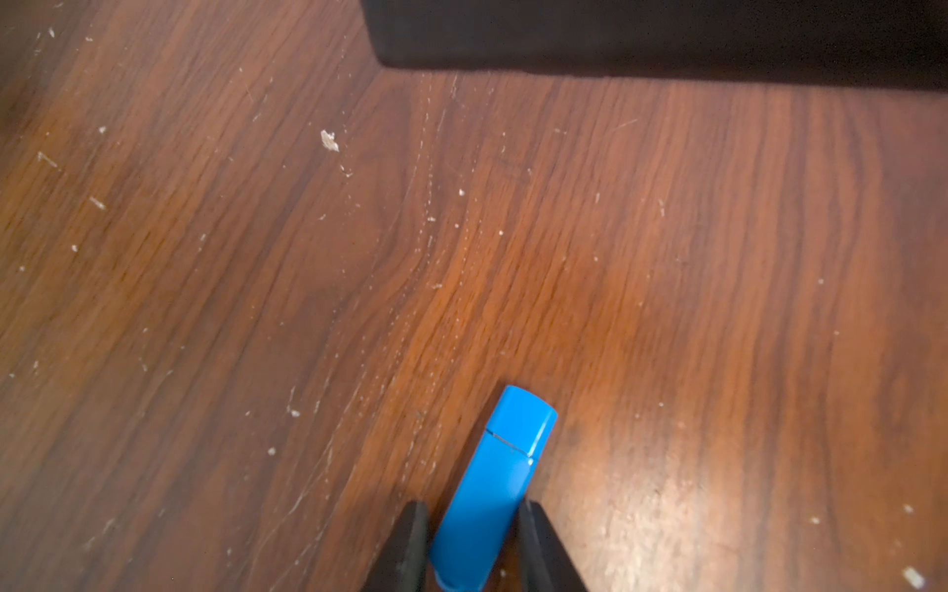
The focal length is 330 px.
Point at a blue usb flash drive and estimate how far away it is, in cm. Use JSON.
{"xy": [492, 490], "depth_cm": 8.9}
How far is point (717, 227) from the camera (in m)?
0.116
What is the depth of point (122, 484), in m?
0.101
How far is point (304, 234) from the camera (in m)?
0.119
